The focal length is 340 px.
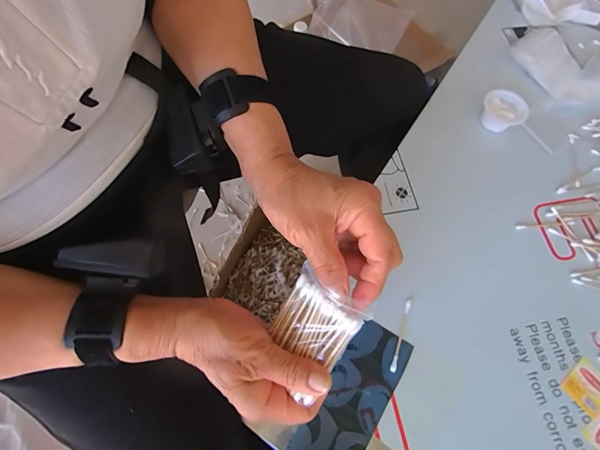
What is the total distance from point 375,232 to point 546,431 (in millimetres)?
282

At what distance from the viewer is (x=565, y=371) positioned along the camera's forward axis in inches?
13.63

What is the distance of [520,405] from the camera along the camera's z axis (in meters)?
0.33

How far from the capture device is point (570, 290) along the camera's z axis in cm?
37.8

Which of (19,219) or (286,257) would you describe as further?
(286,257)

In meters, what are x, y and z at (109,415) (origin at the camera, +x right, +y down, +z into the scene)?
(-0.151, 0.152, 0.273)

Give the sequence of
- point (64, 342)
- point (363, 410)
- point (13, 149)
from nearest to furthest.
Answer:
point (13, 149) < point (64, 342) < point (363, 410)

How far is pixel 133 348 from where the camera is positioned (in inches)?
9.21

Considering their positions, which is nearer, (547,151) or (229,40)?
(229,40)

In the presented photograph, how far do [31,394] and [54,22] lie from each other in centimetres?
26.7

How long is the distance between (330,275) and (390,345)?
0.16 metres

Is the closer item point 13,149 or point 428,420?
point 13,149

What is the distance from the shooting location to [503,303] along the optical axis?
36.9cm

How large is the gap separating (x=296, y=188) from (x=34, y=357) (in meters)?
0.20

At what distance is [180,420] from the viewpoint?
11.42 inches

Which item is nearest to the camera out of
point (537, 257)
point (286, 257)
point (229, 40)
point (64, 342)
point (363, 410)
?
point (64, 342)

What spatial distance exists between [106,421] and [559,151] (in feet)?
1.88

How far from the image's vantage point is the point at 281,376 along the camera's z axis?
22.9 centimetres

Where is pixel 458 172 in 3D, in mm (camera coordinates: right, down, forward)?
(198, -66, 430)

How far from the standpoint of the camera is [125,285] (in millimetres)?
253

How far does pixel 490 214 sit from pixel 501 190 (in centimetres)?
4.0

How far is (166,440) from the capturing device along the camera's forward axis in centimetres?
28.0

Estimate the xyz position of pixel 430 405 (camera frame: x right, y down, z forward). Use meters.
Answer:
(0.125, 0.172, 0.329)
